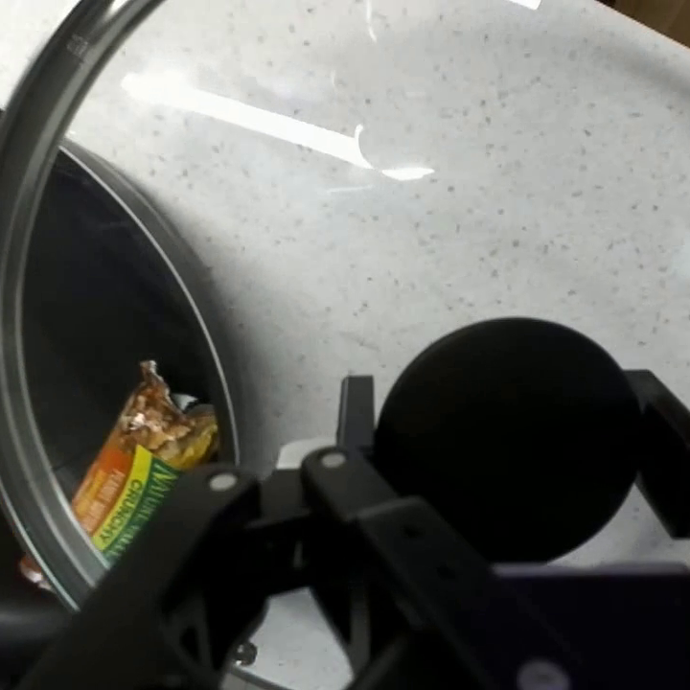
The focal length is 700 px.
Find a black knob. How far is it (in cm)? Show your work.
Position in the image: (507, 455)
Edges: (417, 356), (617, 510)
Span in pixels = √((617 - 417)² + (510 - 356)²) = 252 px
True span ≈ 5.5 cm
Distance = focal length × true span / span in pixels = 700 × 5.5 / 252 = 15.3 cm
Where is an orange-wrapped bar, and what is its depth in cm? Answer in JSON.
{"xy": [142, 465], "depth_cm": 29.8}
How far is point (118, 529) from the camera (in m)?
0.308
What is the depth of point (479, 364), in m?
0.148
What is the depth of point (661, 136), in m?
0.272
